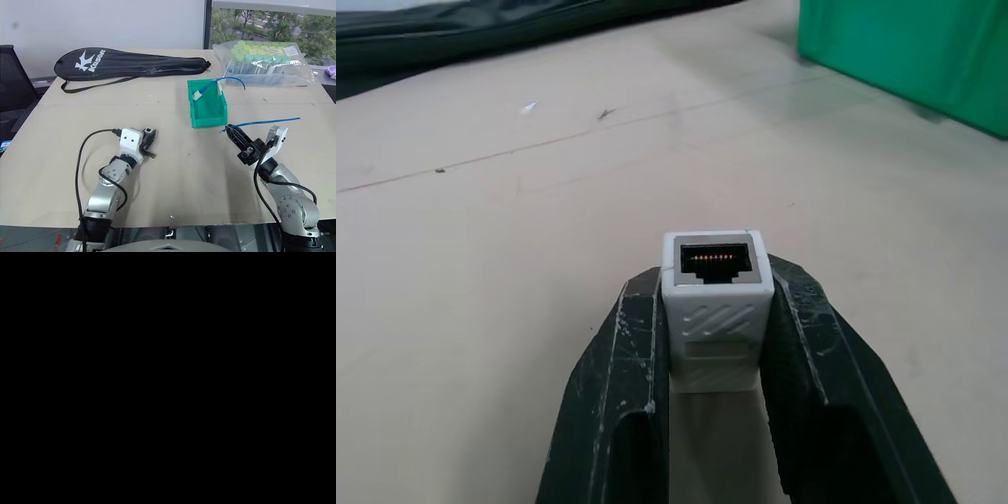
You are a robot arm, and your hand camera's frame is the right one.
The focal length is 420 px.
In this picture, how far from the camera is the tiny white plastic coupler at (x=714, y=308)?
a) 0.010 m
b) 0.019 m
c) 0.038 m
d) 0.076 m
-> d
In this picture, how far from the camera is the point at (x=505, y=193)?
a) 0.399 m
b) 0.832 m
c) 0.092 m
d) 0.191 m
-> d
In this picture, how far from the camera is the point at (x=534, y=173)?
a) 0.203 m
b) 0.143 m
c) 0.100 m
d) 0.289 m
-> a
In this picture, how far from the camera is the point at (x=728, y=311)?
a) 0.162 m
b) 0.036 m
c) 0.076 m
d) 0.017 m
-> c
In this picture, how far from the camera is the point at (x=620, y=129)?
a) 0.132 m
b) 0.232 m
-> b
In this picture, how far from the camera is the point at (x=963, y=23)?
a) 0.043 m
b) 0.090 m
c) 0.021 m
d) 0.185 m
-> d
